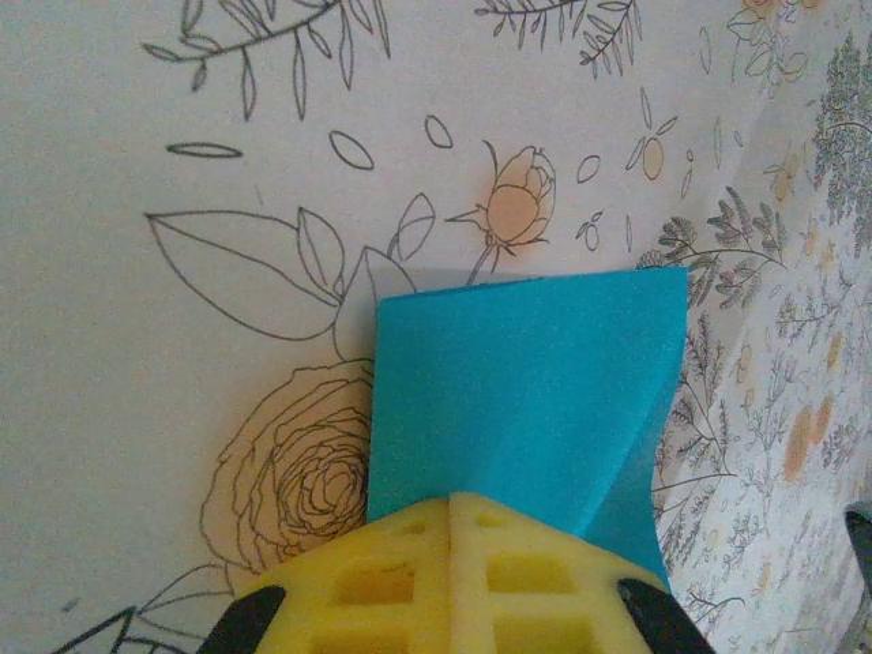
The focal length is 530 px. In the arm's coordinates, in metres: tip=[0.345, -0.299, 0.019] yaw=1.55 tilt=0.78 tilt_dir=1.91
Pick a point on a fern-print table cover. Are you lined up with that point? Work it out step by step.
Fern-print table cover: pixel (235, 170)
Spot straight below the gripper: (442, 517)
Gap right in the picture ≈ -0.033 m
Gap up in the picture ≈ 0.058 m
Picture right, in the arm's axes = (cos(yaw), sin(yaw)) = (cos(1.55), sin(1.55)) = (0.021, 1.000)
Picture up, in the arm's axes = (-sin(yaw), cos(yaw)) = (-1.000, 0.021)
Move = gap right × picture right + gap up × picture up = -0.033 × (0.021, 1.000) + 0.058 × (-1.000, 0.021) = (-0.059, -0.032) m
Goal = tip + move = (0.345, -0.299) + (-0.059, -0.032) = (0.286, -0.331) m
Distance to move = √((-0.059)² + (-0.032)²) = 0.067 m
Lined up (within 0.02 m)? 0.067 ≥ 0.02, so no
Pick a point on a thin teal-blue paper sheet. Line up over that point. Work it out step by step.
Thin teal-blue paper sheet: pixel (525, 394)
Spot straight below the gripper: (442, 517)
Gap right in the picture ≈ 0.018 m
Gap up in the picture ≈ 0.019 m
Picture right, in the arm's axes = (cos(yaw), sin(yaw)) = (cos(1.55), sin(1.55)) = (0.021, 1.000)
Picture up, in the arm's axes = (-sin(yaw), cos(yaw)) = (-1.000, 0.021)
Move = gap right × picture right + gap up × picture up = 0.018 × (0.021, 1.000) + 0.019 × (-1.000, 0.021) = (-0.019, 0.018) m
Goal = tip + move = (0.345, -0.299) + (-0.019, 0.018) = (0.326, -0.281) m
Distance to move = √((-0.019)² + 0.018²) = 0.026 m
Already lined up (within 0.02 m)? 0.026 ≥ 0.02, so no
